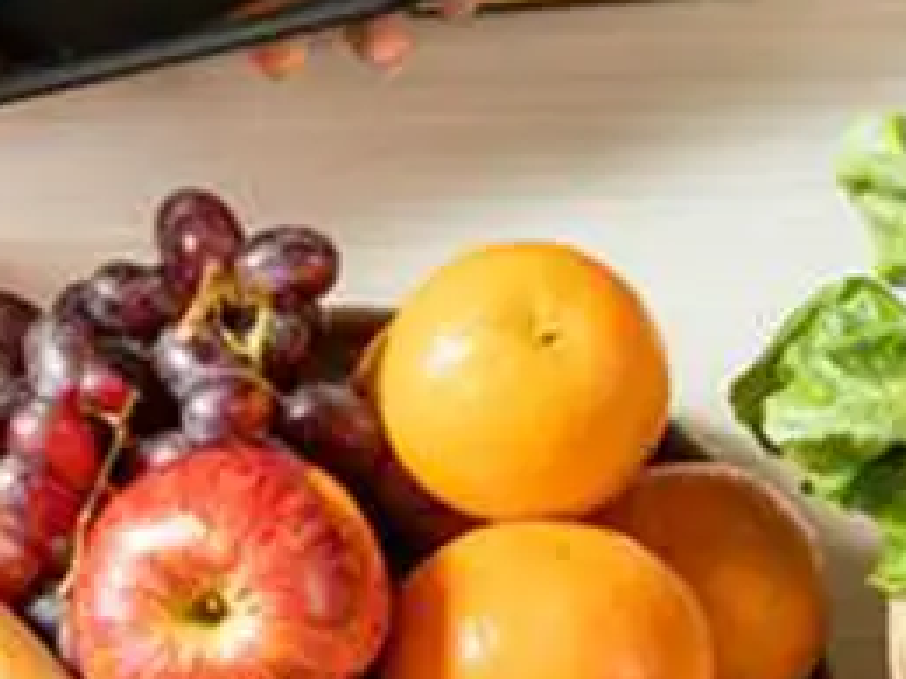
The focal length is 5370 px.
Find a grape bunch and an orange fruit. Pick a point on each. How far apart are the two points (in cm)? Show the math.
Grape bunch: pixel (113, 400), depth ≈ 127.8 cm
Orange fruit: pixel (522, 383), depth ≈ 126.0 cm
Offset across the image ≈ 9.6 cm
Depth offset = 127.8 - 126.0 = 1.8 cm
Distance = √(offset across the image² + depth offset²) = √(9.6² + 1.8²) = 9.8 cm
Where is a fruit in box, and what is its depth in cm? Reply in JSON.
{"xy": [229, 603], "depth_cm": 122.6}
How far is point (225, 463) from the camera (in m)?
1.244
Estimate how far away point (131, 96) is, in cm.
145.6
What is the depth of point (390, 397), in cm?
128.6
